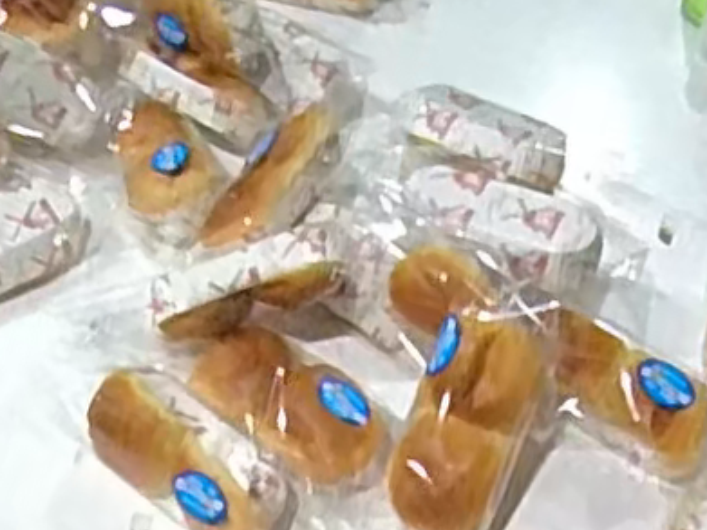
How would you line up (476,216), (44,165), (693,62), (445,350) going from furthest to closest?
(693,62) → (44,165) → (476,216) → (445,350)

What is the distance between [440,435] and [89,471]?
23.5 cm

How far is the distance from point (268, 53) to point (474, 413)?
391 mm

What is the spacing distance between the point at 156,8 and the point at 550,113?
0.373 meters

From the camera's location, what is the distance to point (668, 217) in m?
0.947

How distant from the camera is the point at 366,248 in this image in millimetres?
844

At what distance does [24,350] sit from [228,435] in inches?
7.29

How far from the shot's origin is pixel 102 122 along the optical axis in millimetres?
891

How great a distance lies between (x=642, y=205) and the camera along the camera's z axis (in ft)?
3.146

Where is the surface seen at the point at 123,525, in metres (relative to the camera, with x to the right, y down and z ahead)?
(-0.146, 0.165, 0.722)

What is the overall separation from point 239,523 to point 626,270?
0.346 meters

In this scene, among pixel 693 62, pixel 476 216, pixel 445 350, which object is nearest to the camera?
pixel 445 350

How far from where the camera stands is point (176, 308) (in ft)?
2.479

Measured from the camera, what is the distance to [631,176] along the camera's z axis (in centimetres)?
99.0

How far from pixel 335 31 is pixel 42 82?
295 millimetres

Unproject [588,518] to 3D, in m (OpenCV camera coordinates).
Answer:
(0.151, 0.162, 0.744)

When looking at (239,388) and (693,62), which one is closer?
(239,388)

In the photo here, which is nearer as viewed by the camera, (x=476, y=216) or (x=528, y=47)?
(x=476, y=216)

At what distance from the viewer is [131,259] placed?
0.861m

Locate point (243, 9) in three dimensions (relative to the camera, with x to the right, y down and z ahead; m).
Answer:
(-0.090, -0.209, 0.914)

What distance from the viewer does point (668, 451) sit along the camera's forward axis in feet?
2.489

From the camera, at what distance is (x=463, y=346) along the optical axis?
2.308 ft

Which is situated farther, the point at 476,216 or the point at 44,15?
the point at 44,15
